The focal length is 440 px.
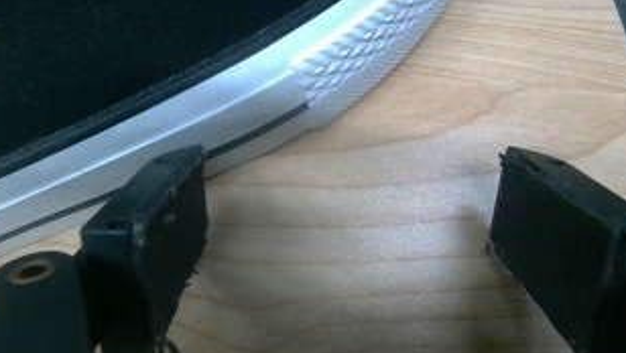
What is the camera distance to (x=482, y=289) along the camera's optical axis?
0.101 meters

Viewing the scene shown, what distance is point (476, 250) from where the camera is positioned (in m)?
0.105

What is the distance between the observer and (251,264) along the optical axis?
0.103 metres

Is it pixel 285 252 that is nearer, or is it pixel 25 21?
pixel 25 21

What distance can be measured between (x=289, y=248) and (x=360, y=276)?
0.018 meters

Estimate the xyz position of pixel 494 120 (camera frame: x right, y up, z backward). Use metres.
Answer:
(0.050, 0.015, -0.121)

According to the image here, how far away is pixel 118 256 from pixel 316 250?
0.051 m

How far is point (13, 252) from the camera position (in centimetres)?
10.1

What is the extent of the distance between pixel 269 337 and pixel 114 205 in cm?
4.7

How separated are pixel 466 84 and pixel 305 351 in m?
0.084

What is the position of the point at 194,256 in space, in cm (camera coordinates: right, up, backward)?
(-2.2, -1.5, -8.2)

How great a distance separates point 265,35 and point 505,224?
63 mm

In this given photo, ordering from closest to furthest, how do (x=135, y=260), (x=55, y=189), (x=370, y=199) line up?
(x=135, y=260)
(x=55, y=189)
(x=370, y=199)

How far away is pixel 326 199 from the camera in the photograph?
0.110 m

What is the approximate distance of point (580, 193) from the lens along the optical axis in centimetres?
7.2

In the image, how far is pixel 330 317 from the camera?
98 millimetres

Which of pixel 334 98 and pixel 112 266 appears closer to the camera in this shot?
pixel 112 266

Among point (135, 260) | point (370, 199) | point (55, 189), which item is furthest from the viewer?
point (370, 199)

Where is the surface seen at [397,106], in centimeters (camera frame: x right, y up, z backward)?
(2.4, 2.0, -12.3)

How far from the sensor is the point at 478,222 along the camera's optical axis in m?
0.108

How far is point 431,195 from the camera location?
0.365ft
